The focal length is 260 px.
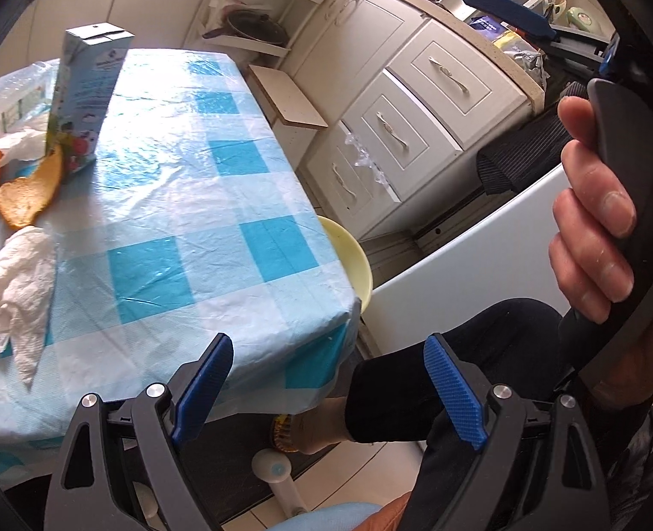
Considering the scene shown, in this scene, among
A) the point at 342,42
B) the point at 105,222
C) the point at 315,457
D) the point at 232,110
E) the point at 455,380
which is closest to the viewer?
the point at 455,380

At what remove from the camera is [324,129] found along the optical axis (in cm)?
75.6

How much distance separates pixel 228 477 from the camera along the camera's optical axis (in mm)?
408

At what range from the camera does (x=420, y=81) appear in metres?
0.522

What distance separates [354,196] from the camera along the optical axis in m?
0.773

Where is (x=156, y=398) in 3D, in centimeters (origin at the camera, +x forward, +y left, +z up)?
(6.3, 5.4, -4.2)

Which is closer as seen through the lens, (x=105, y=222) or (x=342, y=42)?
(x=105, y=222)

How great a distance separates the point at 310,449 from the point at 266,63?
4.146 feet

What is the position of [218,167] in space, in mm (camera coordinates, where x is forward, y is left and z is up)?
(229, 104, 95)

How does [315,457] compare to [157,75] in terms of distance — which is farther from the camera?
[315,457]

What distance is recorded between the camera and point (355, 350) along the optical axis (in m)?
0.746

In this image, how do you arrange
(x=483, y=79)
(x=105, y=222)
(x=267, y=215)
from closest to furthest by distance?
(x=105, y=222) → (x=267, y=215) → (x=483, y=79)

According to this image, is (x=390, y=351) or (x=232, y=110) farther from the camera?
(x=390, y=351)

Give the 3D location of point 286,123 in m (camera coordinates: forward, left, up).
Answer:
(0.657, 0.111, 0.398)

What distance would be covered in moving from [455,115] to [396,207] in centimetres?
30.4

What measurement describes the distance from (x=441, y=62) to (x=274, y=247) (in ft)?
2.087

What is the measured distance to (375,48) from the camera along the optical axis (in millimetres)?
568

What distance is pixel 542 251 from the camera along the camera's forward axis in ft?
1.110

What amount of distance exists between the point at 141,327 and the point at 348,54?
886 mm

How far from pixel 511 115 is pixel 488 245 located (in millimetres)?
324

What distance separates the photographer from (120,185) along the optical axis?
0.532 ft

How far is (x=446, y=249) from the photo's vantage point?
480 millimetres

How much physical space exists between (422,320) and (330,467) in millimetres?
442
